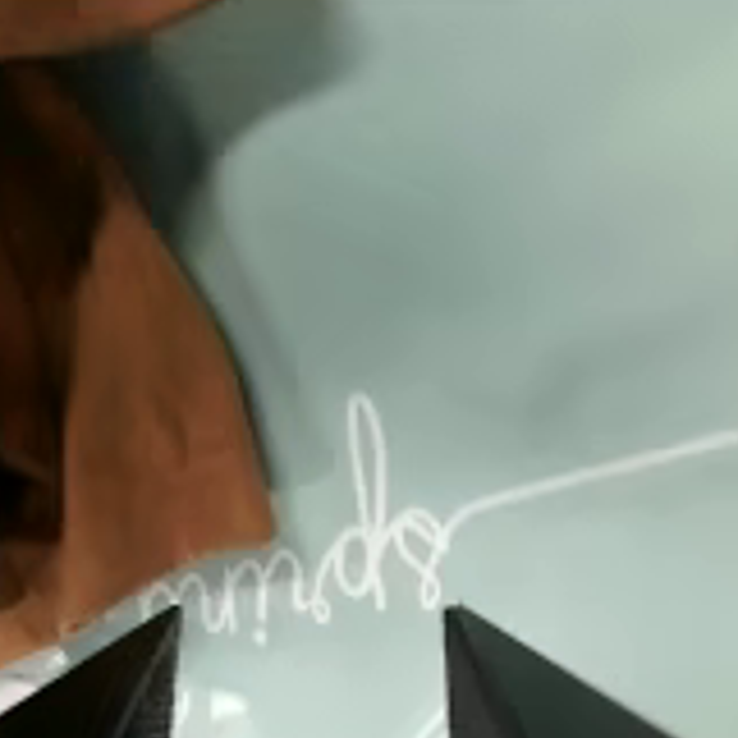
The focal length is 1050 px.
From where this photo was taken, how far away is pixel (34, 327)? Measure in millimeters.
250 millimeters
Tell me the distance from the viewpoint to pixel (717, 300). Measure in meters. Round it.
0.18 meters
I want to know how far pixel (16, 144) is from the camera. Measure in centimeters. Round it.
24 centimeters
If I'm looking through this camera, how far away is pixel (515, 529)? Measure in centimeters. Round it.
21 centimeters
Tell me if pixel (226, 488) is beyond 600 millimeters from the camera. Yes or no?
No
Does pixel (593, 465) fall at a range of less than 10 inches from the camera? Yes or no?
Yes
